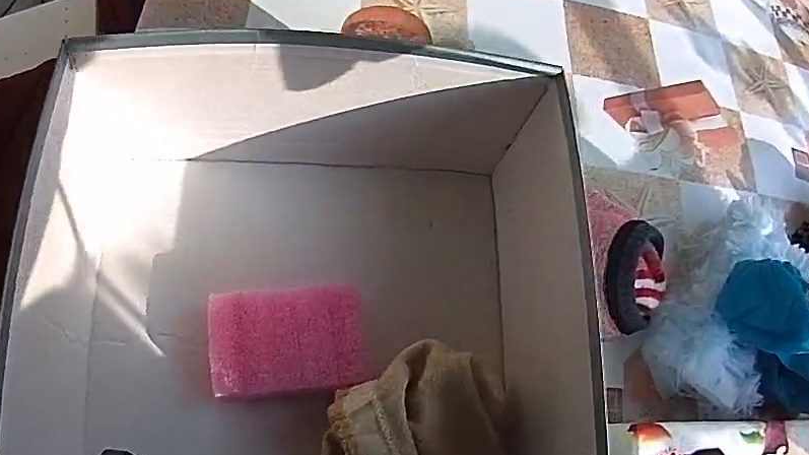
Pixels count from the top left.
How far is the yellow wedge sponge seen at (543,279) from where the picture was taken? Yellow wedge sponge not visible
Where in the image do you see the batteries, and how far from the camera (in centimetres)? Can't see any batteries
